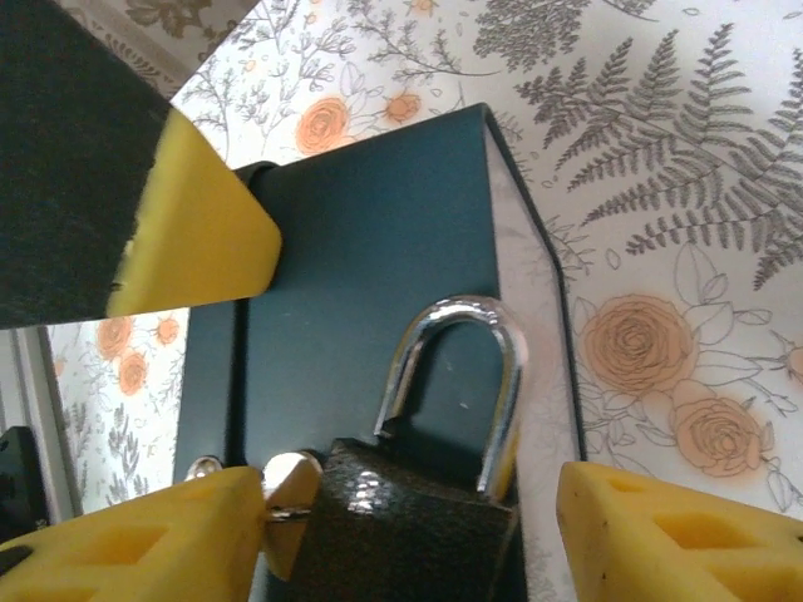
Compute the depth of the padlock near (x=394, y=533) in camera coordinates. (in inches) No need to be exact. Digits only.
3

